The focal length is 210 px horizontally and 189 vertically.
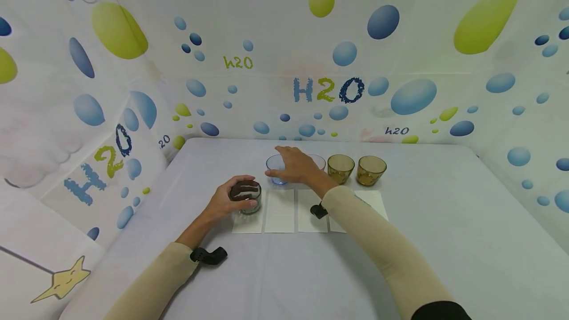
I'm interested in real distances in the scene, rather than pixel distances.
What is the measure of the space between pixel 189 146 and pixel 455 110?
875mm

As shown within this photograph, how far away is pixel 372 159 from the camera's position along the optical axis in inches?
24.04

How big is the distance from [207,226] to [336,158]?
1.299 feet

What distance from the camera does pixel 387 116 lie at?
0.687 meters

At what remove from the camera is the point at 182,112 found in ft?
2.397

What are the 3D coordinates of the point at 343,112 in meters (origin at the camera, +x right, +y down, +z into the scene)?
(0.168, -0.163, 0.674)

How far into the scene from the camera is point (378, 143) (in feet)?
2.519

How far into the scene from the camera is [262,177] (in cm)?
63.6

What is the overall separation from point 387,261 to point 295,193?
1.012 feet

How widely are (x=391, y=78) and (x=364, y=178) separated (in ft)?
1.024

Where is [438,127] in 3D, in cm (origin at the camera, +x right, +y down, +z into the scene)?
(50.0, -12.0, 71.9)

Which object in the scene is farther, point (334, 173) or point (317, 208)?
point (334, 173)

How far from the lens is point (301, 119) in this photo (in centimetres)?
70.7

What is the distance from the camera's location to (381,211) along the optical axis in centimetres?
55.1

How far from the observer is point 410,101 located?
2.096 feet

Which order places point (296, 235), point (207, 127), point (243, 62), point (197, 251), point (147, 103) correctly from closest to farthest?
point (197, 251)
point (296, 235)
point (243, 62)
point (147, 103)
point (207, 127)

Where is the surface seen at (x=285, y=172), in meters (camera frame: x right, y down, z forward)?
(-0.013, 0.036, 0.505)

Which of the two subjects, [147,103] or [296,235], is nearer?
[296,235]

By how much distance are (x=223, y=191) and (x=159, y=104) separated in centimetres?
43.0

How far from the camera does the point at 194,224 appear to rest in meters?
0.438

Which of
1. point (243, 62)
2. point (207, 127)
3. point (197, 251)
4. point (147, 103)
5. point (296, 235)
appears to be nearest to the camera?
point (197, 251)

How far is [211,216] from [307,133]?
0.451 m

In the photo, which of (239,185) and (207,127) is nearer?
(239,185)
